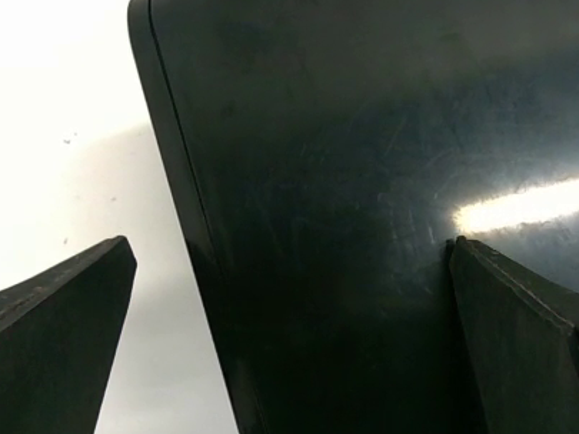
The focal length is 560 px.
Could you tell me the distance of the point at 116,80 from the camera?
1.221 feet

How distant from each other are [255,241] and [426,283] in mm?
51

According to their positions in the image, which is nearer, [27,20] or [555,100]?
[555,100]

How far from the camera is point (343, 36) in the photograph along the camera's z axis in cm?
16.6

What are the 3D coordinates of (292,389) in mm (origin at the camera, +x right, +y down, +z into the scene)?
(1, 49, 162)

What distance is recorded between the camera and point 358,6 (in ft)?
0.546

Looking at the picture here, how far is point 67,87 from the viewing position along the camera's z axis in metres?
0.378

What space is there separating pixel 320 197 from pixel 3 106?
0.309 metres

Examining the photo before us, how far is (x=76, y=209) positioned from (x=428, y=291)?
279mm

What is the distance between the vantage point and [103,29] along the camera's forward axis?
377 millimetres

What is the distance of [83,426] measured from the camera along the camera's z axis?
124 millimetres

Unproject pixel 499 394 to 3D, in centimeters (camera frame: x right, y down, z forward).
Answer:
(4.4, 3.7, 11.7)

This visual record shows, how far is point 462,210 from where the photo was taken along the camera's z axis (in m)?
0.157

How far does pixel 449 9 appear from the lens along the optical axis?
0.530ft

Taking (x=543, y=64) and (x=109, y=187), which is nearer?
(x=543, y=64)

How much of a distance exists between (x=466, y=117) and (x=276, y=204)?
0.061 meters

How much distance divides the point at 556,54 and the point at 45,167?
326 mm

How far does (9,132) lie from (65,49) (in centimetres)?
6.8

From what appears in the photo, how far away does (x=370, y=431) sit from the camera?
0.157 metres

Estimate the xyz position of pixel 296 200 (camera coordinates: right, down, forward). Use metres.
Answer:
(0.002, -0.005, 0.165)
